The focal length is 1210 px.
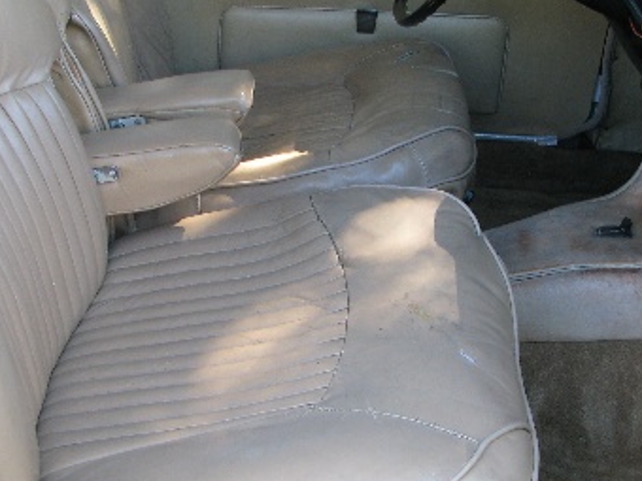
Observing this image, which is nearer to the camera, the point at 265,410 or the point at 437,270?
the point at 265,410

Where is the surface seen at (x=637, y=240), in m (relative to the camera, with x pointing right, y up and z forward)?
(0.57, 0.00, 2.18)

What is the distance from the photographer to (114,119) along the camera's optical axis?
2076 millimetres

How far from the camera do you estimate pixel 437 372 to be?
4.66 feet

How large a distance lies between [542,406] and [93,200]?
2.79 feet

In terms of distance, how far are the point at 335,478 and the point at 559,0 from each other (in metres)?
1.81

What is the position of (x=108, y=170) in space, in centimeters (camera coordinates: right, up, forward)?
(-33, 11, 187)

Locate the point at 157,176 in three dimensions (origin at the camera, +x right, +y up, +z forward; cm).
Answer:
(-25, 10, 190)

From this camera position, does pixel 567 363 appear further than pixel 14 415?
Yes

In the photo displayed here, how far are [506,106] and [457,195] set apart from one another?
72 centimetres

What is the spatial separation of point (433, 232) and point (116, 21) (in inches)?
33.0

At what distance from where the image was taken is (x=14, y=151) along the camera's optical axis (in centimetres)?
153

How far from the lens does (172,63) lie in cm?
269

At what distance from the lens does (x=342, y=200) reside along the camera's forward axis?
75.5 inches

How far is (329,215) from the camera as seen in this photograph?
187 centimetres

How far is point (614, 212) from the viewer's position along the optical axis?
7.51 ft

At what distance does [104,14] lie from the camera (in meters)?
2.21

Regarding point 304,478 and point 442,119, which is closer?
point 304,478

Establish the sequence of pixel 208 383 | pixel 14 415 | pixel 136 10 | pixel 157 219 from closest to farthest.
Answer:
pixel 14 415, pixel 208 383, pixel 157 219, pixel 136 10

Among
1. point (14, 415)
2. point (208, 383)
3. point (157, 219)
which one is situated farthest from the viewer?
point (157, 219)

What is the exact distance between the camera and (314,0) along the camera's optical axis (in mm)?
2851

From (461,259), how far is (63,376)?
1.88 ft

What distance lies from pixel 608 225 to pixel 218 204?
2.38 ft
